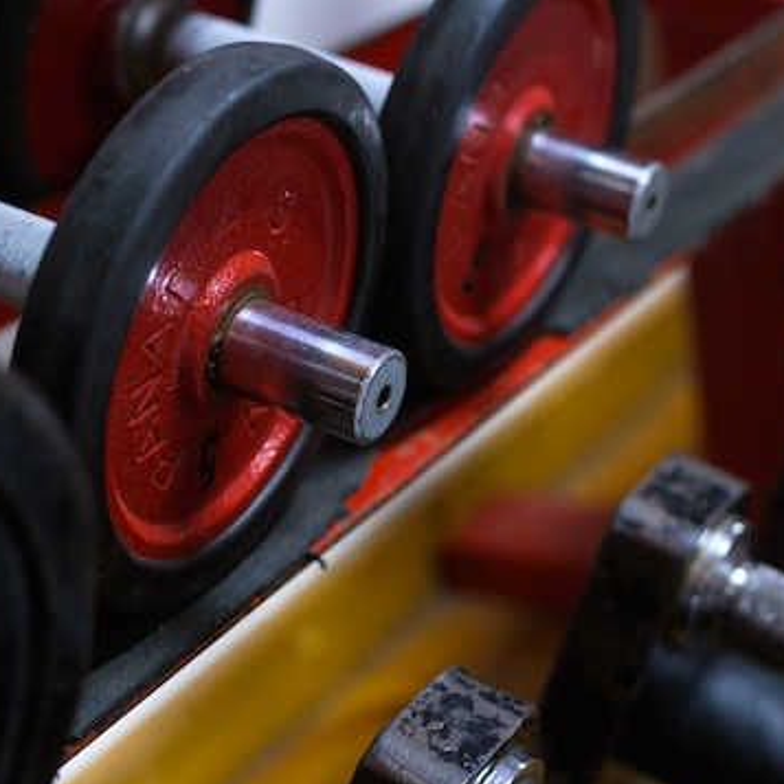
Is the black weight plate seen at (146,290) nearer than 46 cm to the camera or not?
No
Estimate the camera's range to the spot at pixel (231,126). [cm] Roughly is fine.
76 cm
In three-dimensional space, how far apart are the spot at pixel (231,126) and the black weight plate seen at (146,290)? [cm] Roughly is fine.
7 cm
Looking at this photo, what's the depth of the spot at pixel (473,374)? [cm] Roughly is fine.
99 cm
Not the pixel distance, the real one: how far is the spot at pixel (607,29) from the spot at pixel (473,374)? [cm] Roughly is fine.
17 cm
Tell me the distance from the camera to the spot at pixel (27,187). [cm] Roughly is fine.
104 cm
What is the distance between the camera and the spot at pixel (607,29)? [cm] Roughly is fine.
101 cm
